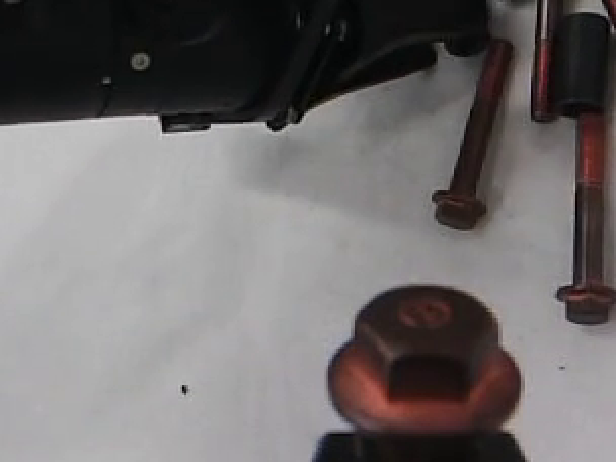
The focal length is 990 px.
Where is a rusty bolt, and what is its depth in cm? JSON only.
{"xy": [426, 369], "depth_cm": 9.6}
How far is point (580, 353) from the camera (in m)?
0.329
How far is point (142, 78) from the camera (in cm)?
28.9
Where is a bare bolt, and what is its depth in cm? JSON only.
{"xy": [588, 300], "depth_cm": 31.9}
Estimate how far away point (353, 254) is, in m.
0.385
